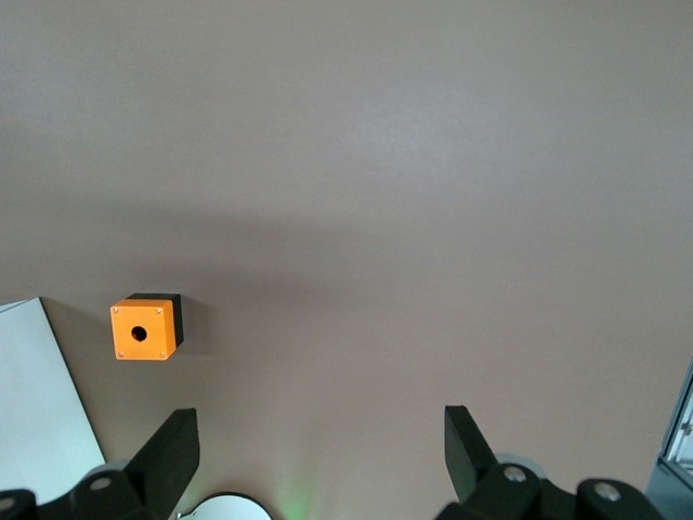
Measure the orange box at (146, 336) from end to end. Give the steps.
True span ≈ 9.3 cm
Edge pixels: (146, 294), (146, 359)
Apparent span = 359 − 294 = 65 px
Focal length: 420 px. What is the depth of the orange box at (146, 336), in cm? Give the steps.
Distance = focal length × true span ÷ apparent span = 420 × 9.3 ÷ 65 = 60.1 cm
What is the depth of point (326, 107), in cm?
56.0
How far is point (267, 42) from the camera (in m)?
0.542
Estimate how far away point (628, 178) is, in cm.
57.9
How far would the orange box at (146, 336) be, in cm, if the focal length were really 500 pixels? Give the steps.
Distance = focal length × true span ÷ apparent span = 500 × 9.3 ÷ 65 = 71.5 cm
